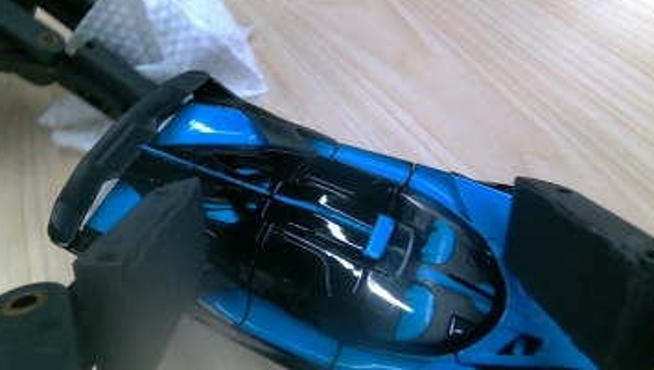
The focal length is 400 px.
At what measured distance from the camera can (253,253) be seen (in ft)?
0.315

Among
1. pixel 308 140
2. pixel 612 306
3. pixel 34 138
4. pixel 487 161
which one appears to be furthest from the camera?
pixel 34 138

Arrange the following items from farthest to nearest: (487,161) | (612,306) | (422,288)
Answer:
(487,161) → (422,288) → (612,306)

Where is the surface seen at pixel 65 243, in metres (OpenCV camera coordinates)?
(-0.061, 0.014, 0.092)

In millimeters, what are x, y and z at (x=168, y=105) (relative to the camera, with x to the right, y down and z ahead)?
(-51, -26, 127)

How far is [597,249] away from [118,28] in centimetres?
14.9

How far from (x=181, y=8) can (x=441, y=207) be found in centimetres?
10.7

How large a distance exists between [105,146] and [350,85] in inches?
3.86

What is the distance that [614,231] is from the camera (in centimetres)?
6.8

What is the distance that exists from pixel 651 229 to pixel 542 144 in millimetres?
42

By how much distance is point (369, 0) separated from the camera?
8.02 inches

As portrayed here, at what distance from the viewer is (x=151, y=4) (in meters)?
0.129

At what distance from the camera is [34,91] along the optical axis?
18.6cm

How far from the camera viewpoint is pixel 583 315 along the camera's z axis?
0.071 m

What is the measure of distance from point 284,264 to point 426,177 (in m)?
0.048

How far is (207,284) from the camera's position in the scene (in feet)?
0.295

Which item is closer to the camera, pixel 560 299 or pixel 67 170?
pixel 560 299

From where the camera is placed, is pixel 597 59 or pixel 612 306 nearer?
pixel 612 306

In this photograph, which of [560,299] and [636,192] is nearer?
[560,299]

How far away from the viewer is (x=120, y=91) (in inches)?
5.36

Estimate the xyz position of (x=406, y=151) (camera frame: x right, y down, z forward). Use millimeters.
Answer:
(30, -12, 151)

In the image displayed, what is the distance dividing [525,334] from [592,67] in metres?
0.132

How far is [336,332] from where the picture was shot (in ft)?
0.310
